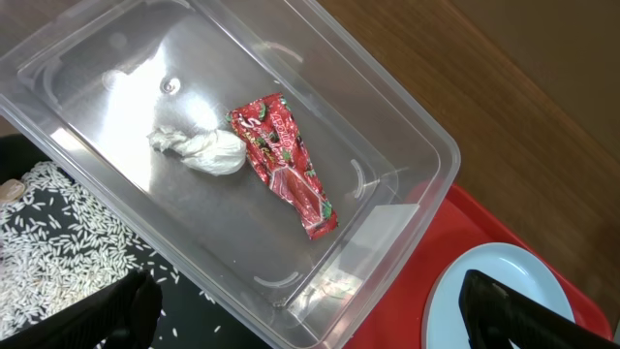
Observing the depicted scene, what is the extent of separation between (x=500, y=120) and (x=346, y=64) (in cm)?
25.9

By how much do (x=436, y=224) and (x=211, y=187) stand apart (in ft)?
0.753

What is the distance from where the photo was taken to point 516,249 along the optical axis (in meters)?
0.330

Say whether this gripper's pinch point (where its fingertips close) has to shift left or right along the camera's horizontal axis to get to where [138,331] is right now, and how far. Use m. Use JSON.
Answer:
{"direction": "left", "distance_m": 0.046}

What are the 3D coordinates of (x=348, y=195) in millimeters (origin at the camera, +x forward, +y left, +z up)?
(308, -36, -19)

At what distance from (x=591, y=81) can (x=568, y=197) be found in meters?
0.189

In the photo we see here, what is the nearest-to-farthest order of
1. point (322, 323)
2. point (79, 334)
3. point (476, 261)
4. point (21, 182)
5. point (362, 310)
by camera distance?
point (79, 334), point (362, 310), point (322, 323), point (21, 182), point (476, 261)

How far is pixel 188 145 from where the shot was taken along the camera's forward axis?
0.820 ft

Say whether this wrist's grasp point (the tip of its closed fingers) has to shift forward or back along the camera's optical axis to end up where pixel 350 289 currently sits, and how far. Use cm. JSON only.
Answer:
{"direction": "forward", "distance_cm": 11.7}

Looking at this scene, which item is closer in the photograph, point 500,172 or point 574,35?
point 500,172

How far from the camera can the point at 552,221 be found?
1.250ft

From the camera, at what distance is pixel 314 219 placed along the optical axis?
278 mm

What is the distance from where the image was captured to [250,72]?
30.6 cm

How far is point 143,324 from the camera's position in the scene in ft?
0.286

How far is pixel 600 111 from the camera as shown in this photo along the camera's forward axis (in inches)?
17.62

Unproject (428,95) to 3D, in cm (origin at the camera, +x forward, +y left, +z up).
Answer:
(36.8, -13.8, 9.4)

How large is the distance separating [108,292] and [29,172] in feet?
0.773

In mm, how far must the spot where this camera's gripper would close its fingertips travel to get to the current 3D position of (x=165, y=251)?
99

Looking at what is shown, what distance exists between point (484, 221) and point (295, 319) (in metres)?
0.226

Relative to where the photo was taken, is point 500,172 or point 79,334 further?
point 500,172

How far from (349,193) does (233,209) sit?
11.1 centimetres

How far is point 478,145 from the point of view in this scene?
1.224ft

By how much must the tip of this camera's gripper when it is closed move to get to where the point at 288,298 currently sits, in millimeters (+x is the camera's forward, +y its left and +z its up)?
(177, 19, -73)

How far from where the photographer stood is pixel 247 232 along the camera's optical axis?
275 millimetres

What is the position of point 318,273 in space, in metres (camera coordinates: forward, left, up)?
(0.282, -0.006, -0.088)

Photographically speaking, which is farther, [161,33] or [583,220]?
[583,220]

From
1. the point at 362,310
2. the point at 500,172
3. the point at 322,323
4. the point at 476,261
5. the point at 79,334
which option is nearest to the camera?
the point at 79,334
